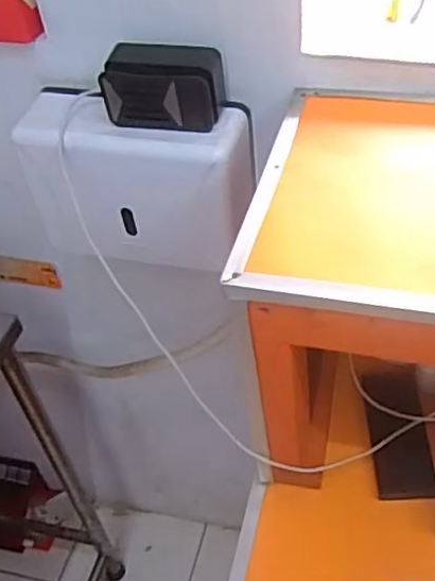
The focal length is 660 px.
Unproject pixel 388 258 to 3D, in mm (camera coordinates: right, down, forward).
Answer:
(157, -29, 590)

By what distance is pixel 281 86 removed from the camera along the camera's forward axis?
29.12 inches

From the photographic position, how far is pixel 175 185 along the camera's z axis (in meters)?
0.811

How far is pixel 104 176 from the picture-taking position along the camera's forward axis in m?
0.788

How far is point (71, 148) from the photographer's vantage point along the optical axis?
2.492 ft

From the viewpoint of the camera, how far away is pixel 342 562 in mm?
680

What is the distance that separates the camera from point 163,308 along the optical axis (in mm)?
957

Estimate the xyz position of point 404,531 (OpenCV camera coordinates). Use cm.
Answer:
(20.0, 25.6, 68.8)

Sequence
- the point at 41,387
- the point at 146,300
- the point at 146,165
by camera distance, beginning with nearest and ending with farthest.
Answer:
1. the point at 146,165
2. the point at 146,300
3. the point at 41,387

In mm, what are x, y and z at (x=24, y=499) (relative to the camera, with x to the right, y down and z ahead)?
(-485, 530, 1707)

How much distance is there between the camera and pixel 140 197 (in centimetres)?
81.0

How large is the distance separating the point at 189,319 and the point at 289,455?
339mm

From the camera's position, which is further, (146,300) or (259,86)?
(146,300)

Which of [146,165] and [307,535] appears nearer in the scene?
[307,535]

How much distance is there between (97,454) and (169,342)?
701 mm

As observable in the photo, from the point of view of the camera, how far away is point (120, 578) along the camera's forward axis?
1608 millimetres

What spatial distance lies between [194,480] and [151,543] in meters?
0.276

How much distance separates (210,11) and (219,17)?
0.037 ft

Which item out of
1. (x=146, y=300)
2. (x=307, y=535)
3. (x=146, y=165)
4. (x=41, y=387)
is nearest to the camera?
(x=307, y=535)

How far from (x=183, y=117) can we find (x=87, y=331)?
1.912ft

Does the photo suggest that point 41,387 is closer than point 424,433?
No

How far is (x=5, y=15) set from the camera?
0.780 m

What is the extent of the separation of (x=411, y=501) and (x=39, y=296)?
726 millimetres
